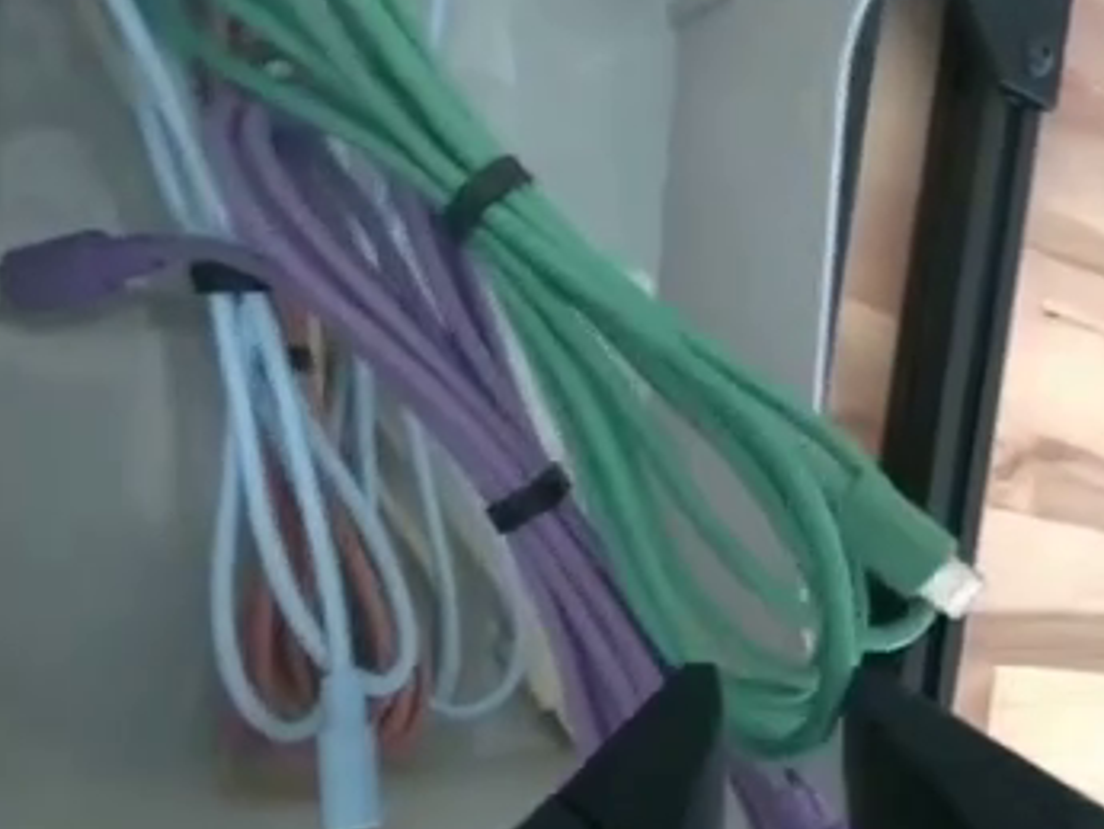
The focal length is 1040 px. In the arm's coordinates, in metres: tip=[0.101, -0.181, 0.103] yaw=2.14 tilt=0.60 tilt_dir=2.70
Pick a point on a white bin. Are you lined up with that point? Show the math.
White bin: pixel (20, 785)
Going straight down, the gripper lands at: (605, 645)
Error right in the image ≈ -0.074 m
Error up in the image ≈ -0.029 m
Image right, in the arm's axes = (cos(yaw), sin(yaw)) = (cos(2.14), sin(2.14)) = (-0.539, 0.842)
Image up, in the arm's axes = (-sin(yaw), cos(yaw)) = (-0.842, -0.539)
Move = error right * image right + error up * image up = -0.074 * (-0.539, 0.842) + (-0.029) * (-0.842, -0.539) = (0.064, -0.047) m
New position = tip + move = (0.101, -0.181) + (0.064, -0.047) = (0.165, -0.228) m
Length of the move = sqrt(0.064^2 + (-0.047)^2) = 0.079 m
Lined up (within 0.02 m)? 0.079 >= 0.02, so no
